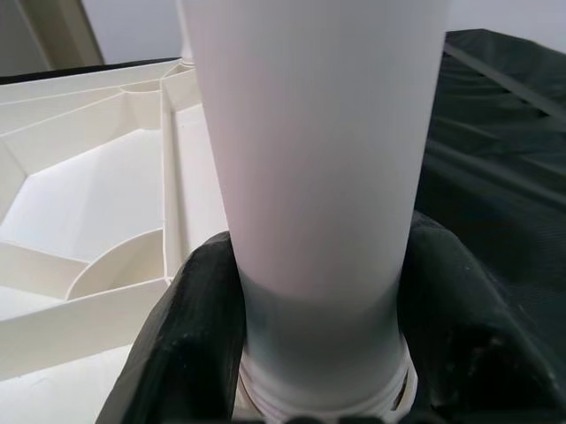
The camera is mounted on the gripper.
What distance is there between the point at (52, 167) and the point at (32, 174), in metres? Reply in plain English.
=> The distance of the point at (52, 167) from the point at (32, 174) is about 0.013 meters.
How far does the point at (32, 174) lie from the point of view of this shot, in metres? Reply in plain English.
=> Relative to the camera, the point at (32, 174) sits at a depth of 0.245 meters.
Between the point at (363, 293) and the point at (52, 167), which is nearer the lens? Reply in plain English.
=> Comparing the point at (52, 167) with the point at (363, 293), the nearer to the camera is the point at (363, 293).
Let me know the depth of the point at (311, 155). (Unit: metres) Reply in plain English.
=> The range from the camera to the point at (311, 155) is 0.053 meters.
